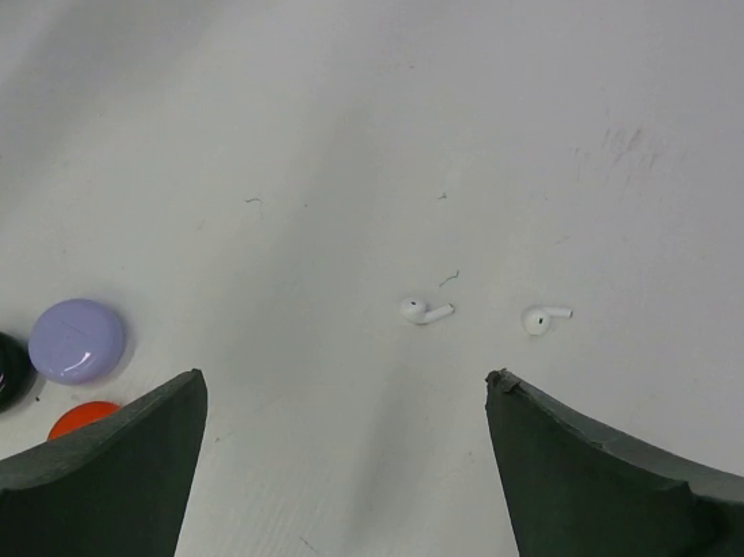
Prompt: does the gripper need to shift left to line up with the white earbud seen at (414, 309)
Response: no

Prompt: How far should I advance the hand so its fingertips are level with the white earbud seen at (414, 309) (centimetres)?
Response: Something like 12.4 cm.

